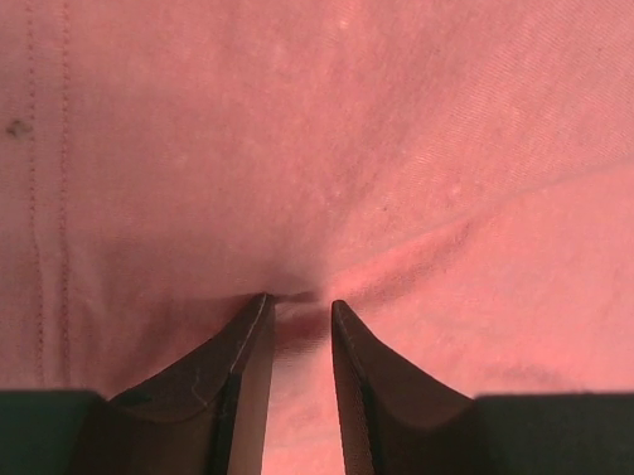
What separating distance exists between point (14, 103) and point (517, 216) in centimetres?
15.2

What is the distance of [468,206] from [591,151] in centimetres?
5.0

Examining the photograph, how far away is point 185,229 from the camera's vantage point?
124mm

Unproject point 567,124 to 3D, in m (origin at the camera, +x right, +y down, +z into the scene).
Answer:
(0.079, -0.036, 0.158)

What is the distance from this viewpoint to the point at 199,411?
0.065 m

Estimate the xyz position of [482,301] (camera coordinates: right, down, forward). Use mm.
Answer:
(64, 25, 193)

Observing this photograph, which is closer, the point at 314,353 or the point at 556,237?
the point at 314,353

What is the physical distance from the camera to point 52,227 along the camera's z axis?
0.110m

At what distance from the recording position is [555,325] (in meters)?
0.227

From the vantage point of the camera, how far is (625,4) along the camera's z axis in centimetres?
14.1

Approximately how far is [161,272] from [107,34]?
0.059m

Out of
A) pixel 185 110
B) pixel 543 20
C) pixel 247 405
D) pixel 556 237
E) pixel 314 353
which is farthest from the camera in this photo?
pixel 556 237

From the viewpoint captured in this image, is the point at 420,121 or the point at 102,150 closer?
the point at 102,150

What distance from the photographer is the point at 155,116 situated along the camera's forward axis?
0.107 m

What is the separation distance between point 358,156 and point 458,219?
48 millimetres

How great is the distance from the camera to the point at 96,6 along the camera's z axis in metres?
0.091

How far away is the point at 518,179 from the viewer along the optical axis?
0.163 metres

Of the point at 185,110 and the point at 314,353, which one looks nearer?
the point at 185,110

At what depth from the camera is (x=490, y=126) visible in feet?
0.476

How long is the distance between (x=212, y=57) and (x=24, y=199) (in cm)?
5.1

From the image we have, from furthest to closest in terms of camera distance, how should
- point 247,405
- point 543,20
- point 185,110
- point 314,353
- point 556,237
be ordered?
point 556,237
point 314,353
point 543,20
point 185,110
point 247,405

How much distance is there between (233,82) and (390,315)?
100 mm

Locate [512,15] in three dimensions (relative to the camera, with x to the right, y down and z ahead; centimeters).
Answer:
(5.0, -5.7, 12.8)
